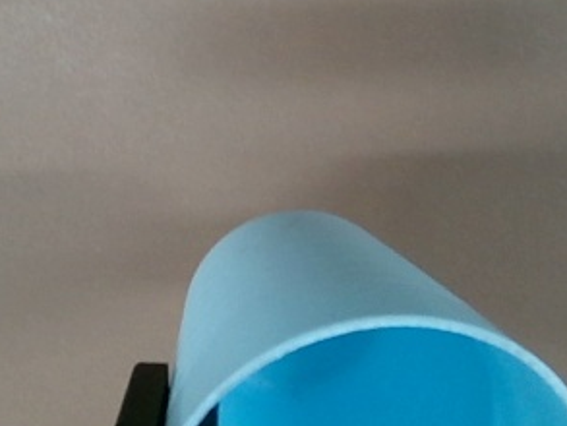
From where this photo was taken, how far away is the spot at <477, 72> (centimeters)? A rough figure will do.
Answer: ~29 cm
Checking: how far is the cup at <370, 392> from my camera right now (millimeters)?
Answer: ~212 mm
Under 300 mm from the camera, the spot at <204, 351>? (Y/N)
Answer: Y
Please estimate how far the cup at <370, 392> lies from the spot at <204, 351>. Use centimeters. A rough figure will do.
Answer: ~8 cm
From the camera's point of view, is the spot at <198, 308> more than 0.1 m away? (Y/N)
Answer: Y
